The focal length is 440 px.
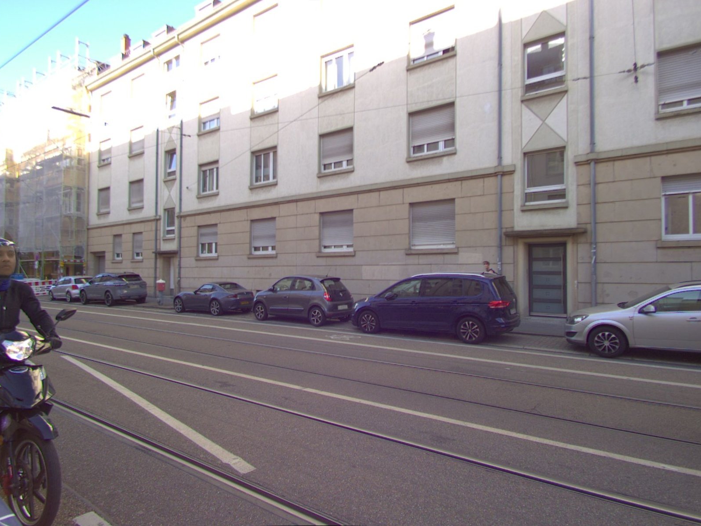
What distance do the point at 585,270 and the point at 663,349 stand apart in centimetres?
430

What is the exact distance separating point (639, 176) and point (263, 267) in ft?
46.4

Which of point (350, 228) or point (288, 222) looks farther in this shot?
point (288, 222)

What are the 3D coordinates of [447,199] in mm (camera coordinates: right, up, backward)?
(3280, 2112, -15269)

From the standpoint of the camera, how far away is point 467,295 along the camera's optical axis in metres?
10.6

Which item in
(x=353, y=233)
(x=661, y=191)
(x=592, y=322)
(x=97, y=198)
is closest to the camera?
(x=592, y=322)

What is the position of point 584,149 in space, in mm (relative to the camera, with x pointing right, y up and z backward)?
(6591, 3116, -12935)

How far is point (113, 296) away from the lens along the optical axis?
2021 cm

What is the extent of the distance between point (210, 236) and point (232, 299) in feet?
25.0

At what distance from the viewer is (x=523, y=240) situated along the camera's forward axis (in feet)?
45.1

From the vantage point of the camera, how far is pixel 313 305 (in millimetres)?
13377

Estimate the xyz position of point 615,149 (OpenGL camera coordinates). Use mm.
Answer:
(7121, 2995, -12410)

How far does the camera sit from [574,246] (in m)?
13.0

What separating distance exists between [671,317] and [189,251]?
68.1 feet

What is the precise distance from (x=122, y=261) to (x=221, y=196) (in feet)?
33.6

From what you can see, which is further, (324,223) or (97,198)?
(97,198)

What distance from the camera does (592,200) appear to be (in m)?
12.7

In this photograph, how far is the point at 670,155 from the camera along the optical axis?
11.8 meters

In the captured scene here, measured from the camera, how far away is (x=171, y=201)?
2426 centimetres

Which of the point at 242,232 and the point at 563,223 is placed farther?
the point at 242,232

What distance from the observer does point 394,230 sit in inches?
637

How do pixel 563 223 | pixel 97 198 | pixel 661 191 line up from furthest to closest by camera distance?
1. pixel 97 198
2. pixel 563 223
3. pixel 661 191

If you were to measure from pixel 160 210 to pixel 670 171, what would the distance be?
23.4 m
